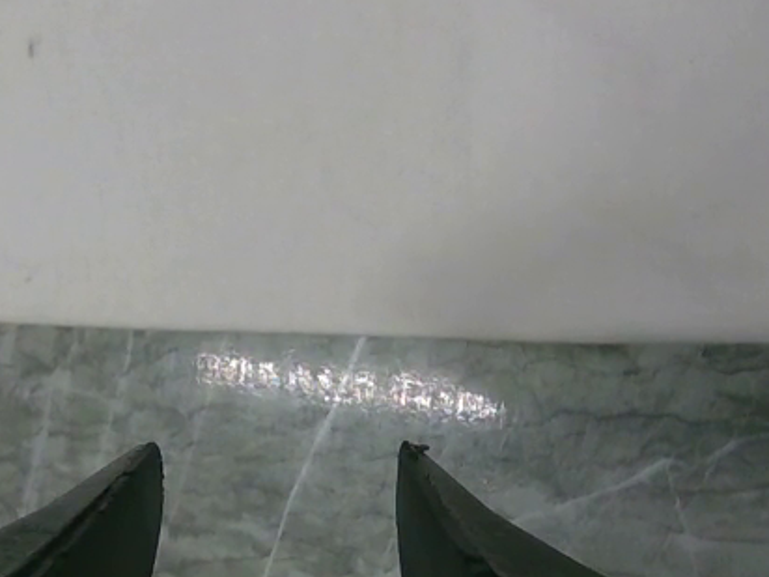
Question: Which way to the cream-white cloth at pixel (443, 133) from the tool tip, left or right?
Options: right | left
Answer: right

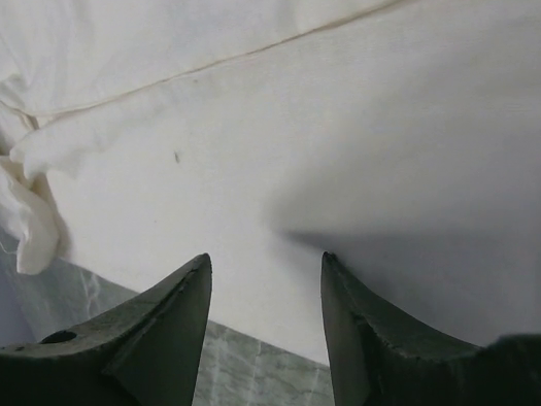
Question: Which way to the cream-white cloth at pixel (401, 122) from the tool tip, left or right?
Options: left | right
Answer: right

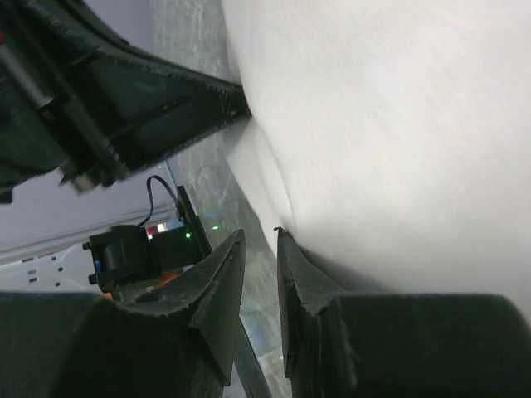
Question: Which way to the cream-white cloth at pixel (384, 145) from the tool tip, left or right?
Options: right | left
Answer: right

